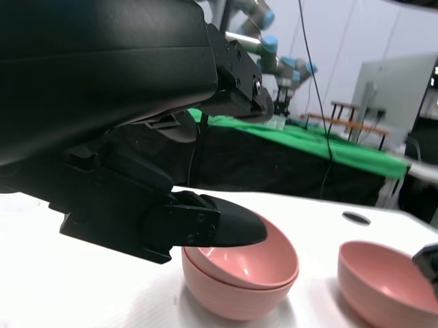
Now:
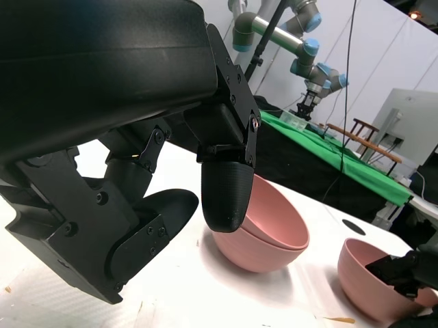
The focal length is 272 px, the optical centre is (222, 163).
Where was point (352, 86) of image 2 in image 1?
[322, 70]
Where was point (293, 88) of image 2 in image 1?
[266, 87]
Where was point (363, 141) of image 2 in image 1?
[346, 123]
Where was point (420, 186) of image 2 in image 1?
[415, 153]
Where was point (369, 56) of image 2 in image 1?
[331, 37]
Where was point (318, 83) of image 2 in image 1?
[287, 76]
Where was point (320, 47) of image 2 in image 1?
[278, 41]
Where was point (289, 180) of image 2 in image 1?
[281, 182]
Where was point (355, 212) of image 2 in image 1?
[357, 196]
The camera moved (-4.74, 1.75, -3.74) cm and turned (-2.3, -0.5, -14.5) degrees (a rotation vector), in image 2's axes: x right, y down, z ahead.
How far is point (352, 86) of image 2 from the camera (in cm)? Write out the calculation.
In image 1: (322, 70)
Lens distortion: small
With the camera's turn undone = (322, 70) rotated by (2.3, 0.5, 14.5) degrees = (348, 86)
Shift in x = 348 - 352 = -4 px, too small to triangulate
Depth: about 211.5 cm
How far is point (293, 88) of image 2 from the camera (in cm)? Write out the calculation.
In image 1: (266, 87)
Lens distortion: small
With the camera's turn undone = (266, 87) rotated by (2.3, 0.5, 14.5) degrees = (288, 89)
Shift in x = 288 - 293 = -5 px, too small to triangulate
Depth: about 203.2 cm
